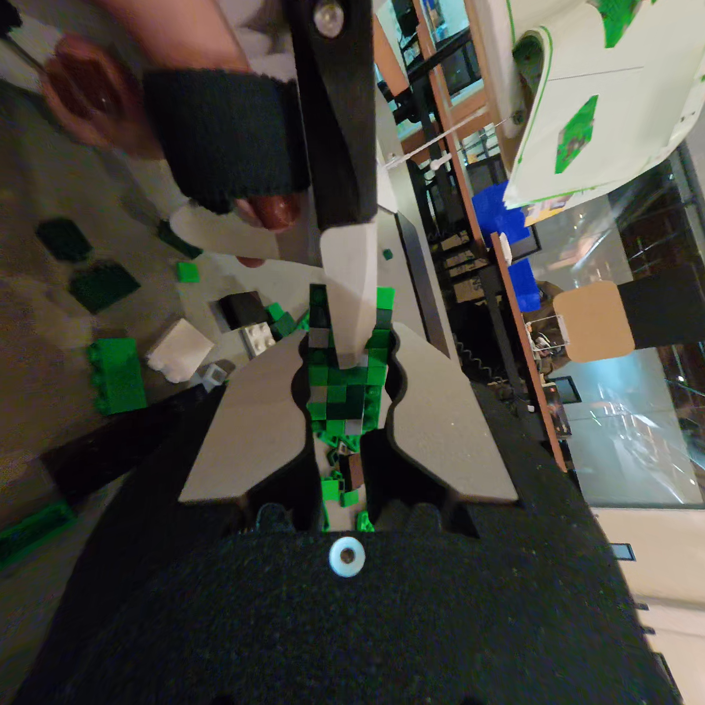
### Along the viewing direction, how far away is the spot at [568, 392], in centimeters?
227.3

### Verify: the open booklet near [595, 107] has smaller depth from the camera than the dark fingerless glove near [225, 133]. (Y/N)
N

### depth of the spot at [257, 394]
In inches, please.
3.5

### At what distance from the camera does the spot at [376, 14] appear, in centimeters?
43.8

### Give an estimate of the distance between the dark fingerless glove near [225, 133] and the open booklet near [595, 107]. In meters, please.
0.385

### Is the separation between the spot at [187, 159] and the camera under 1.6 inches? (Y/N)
N

